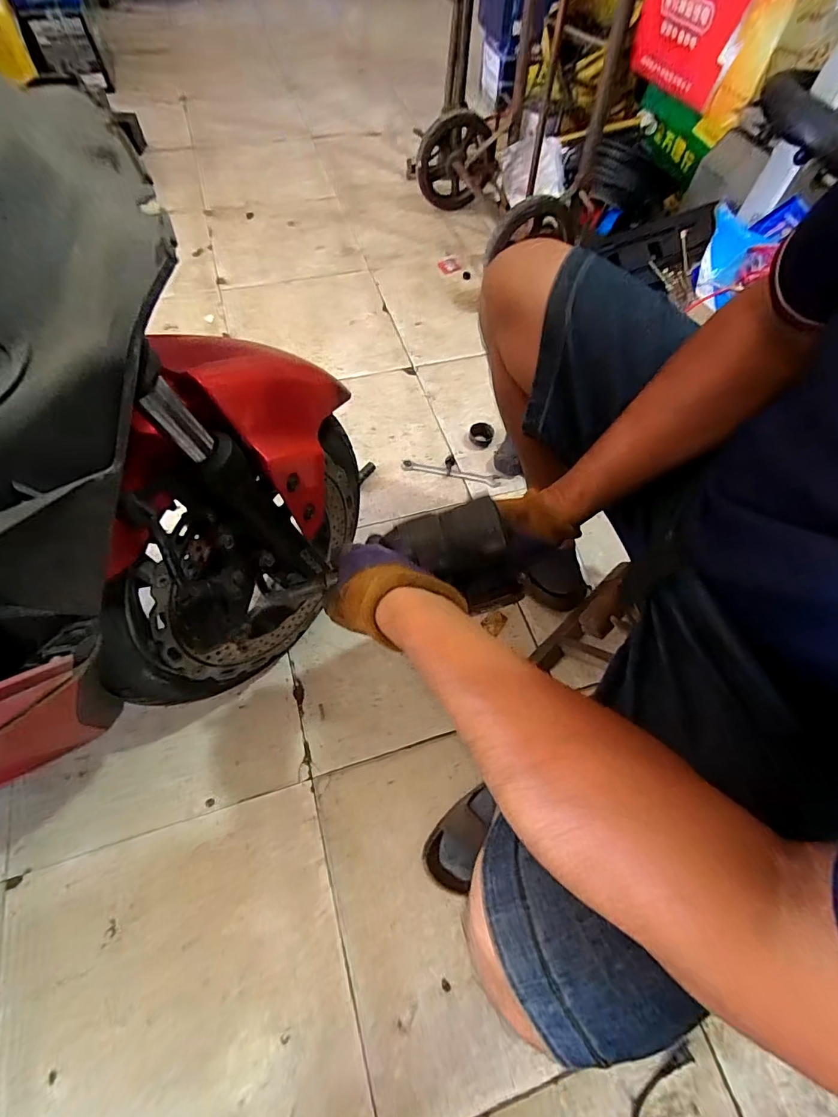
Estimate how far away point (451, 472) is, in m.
0.95
